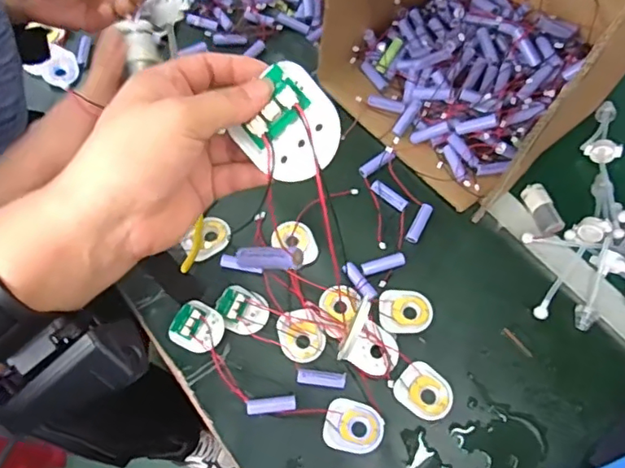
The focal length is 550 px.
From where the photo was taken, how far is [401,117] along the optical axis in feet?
2.341

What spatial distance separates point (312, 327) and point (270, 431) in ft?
0.386

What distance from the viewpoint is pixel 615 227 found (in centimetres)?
64.6

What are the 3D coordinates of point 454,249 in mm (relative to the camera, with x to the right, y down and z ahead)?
(171, 19, 656)

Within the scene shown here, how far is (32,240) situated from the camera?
23.4cm

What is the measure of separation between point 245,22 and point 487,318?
0.557 meters

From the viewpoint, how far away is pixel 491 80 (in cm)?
68.8

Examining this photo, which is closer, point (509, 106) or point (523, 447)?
point (523, 447)

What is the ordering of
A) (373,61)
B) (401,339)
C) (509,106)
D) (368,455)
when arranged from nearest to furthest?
(368,455) → (401,339) → (509,106) → (373,61)

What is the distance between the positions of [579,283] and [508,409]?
0.170 meters

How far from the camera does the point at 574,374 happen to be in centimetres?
60.0

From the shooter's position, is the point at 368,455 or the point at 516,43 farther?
the point at 516,43

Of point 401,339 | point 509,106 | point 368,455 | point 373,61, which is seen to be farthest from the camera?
point 373,61

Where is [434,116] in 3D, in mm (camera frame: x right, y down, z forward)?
(157, -151, 702)

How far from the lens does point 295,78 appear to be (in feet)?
0.907

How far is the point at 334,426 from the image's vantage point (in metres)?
0.559

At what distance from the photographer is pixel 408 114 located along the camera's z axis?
0.711 meters

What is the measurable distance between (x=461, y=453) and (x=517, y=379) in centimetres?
10.5

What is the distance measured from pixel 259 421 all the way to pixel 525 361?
0.295 meters

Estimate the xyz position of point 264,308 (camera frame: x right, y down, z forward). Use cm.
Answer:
(-5.5, 8.4, 61.8)

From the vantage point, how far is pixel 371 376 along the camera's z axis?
0.580 m

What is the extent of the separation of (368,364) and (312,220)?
0.185m

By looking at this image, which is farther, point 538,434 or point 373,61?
point 373,61
